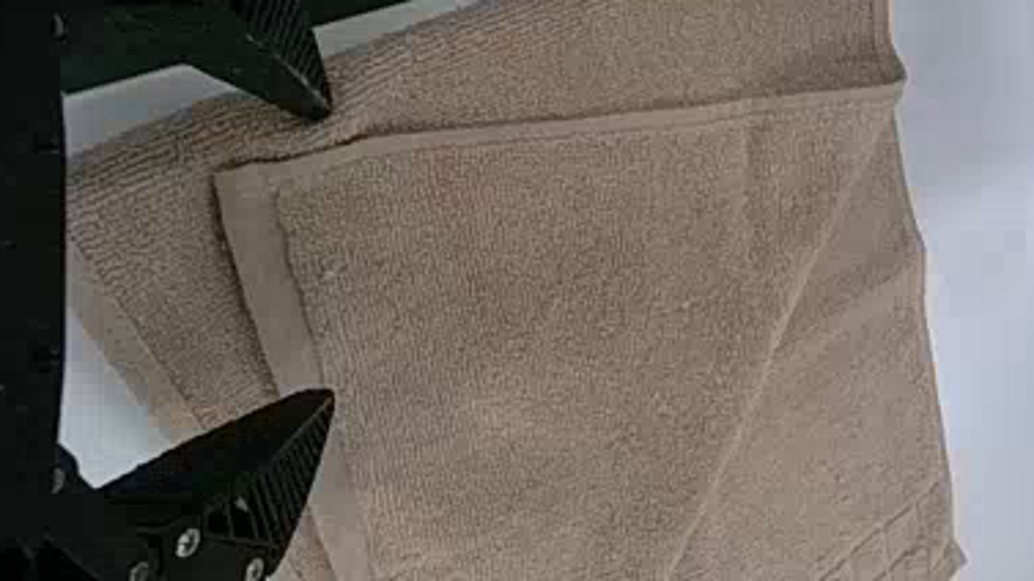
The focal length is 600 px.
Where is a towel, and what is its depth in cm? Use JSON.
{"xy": [549, 319], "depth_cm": 23.9}
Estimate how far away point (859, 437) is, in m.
0.331
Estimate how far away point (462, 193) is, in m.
0.217
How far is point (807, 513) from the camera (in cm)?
32.2
